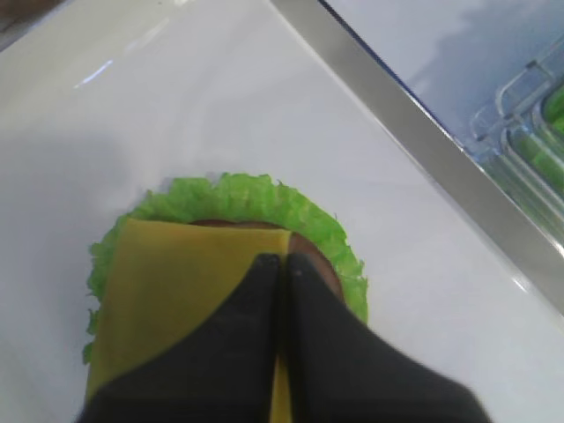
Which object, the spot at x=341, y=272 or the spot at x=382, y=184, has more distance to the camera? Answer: the spot at x=382, y=184
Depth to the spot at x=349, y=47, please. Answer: approx. 20.8 cm
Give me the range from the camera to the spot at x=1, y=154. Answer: approx. 21.9 cm
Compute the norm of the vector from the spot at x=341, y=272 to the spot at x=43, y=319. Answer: approx. 14.1 cm
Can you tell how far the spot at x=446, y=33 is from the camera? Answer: approx. 22.9 cm
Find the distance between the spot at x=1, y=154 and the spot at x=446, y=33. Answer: approx. 23.8 cm
